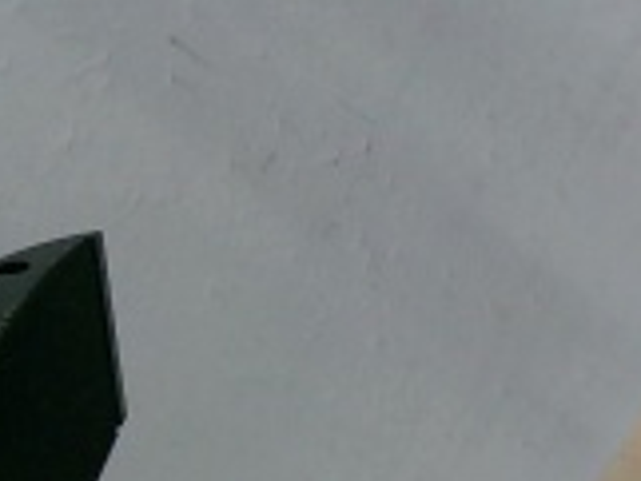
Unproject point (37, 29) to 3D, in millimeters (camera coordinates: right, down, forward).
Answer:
(-80, -60, 255)

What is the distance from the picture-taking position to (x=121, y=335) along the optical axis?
0.256 m

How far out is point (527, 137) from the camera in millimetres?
262

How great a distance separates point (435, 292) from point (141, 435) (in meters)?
0.097

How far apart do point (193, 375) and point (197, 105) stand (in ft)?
0.261

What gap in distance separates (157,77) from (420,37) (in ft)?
0.257

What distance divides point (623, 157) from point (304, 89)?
3.92 inches

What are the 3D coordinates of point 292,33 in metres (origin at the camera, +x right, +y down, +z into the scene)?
(-0.008, -0.061, 0.259)

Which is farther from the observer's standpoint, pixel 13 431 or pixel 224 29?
pixel 224 29

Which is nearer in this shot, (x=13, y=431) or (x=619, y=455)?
(x=13, y=431)

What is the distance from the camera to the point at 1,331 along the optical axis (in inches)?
3.19

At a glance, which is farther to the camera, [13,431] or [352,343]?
[352,343]

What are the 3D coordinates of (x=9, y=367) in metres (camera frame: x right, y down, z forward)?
(-0.029, 0.012, 0.082)

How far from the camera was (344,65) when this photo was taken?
0.259 meters

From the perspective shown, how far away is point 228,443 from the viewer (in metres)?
0.258

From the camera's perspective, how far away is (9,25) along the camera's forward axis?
25.5 cm

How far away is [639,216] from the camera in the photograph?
0.863ft

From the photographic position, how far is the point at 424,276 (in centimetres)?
26.1

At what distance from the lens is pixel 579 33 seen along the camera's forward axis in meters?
0.261

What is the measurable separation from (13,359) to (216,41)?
188 mm

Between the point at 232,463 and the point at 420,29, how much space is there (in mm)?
141
